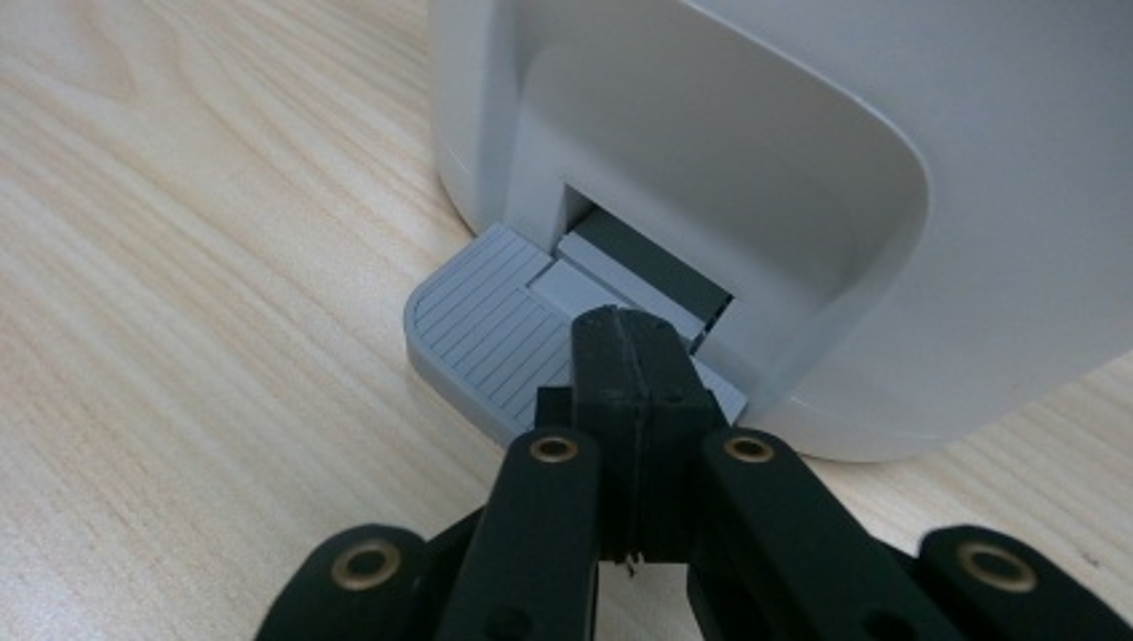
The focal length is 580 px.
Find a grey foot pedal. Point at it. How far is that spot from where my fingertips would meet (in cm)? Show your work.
Where the fingertips would meet: pixel (611, 354), depth ≈ 11.2 cm
Grey foot pedal: pixel (493, 308), depth ≈ 12.1 cm
Forward = object depth - fingertip depth = 12.1 - 11.2 = 0.9 cm
Right of the fingertips ≈ -2.4 cm
Down from the fingertips ≈ -0.9 cm
Total distance = √(forward² + right² + down²) = √(0.9² + (-2.4)² + (-0.9)²) = 2.7 cm
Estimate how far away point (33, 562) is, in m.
0.089
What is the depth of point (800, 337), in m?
0.101
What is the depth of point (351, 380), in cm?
11.8
